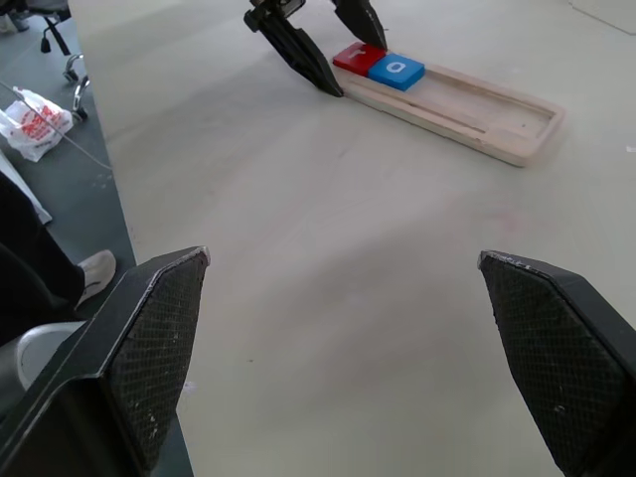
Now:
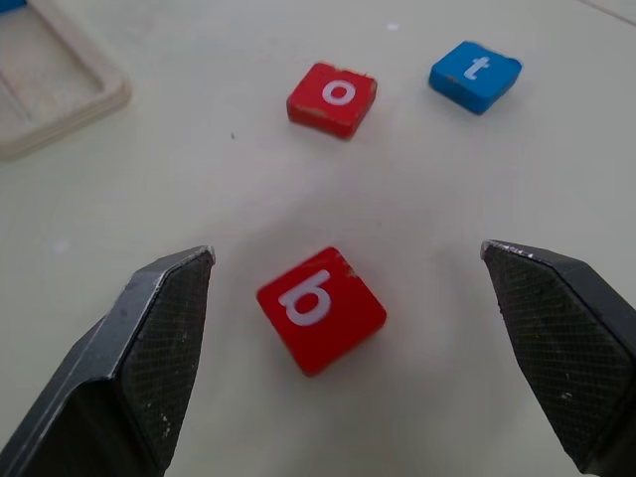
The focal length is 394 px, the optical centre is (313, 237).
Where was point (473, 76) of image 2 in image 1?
out of view
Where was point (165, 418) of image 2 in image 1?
on the gripper
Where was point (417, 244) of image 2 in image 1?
out of view
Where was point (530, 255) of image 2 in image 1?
on the gripper
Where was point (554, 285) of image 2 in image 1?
on the gripper
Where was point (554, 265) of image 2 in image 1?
on the gripper
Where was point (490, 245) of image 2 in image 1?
on the gripper
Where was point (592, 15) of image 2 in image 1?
out of view
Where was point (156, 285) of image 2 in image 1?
on the gripper
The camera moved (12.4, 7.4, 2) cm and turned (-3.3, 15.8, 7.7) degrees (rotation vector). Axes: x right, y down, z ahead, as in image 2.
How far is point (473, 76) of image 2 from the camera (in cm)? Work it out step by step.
Match in image 1: out of view, so can't triangulate
Depth by eye ~ 17.1 cm
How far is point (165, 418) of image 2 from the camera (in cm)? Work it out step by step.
Match in image 1: it moves with the camera, so can't triangulate
Depth by eye ~ 6.8 cm
